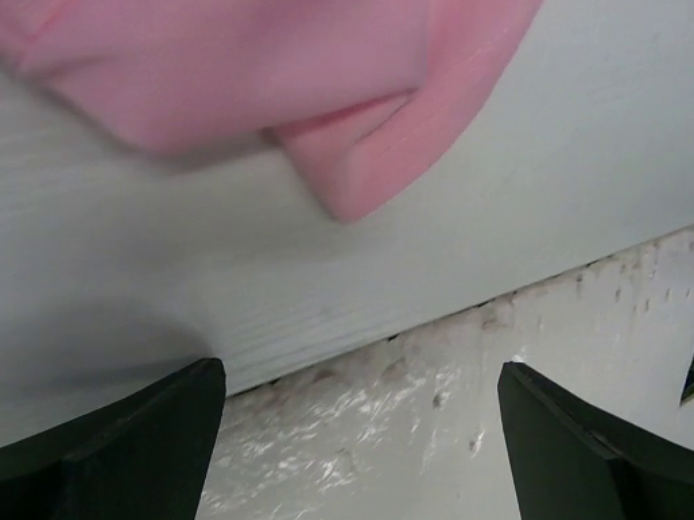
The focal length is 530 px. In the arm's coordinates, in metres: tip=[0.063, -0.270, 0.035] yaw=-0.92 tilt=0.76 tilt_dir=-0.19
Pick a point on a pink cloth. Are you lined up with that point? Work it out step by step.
Pink cloth: at (367, 73)
Spot straight below the gripper: (322, 343)
Offset right in the image ≈ 0.003 m
Offset up in the image ≈ 0.077 m
Image right, in the arm's axes = (cos(yaw), sin(yaw)) = (cos(-0.92), sin(-0.92)) = (0.606, -0.796)
Image up, in the arm's axes = (-sin(yaw), cos(yaw)) = (0.796, 0.606)
Move = offset right * image right + offset up * image up = 0.003 * (0.606, -0.796) + 0.077 * (0.796, 0.606) = (0.063, 0.044) m
Target = tip + move = (0.063, -0.270) + (0.063, 0.044) = (0.126, -0.226) m
Distance to move = sqrt(0.063^2 + 0.044^2) = 0.077 m
Lined up (within 0.02 m)? 0.077 >= 0.02, so no
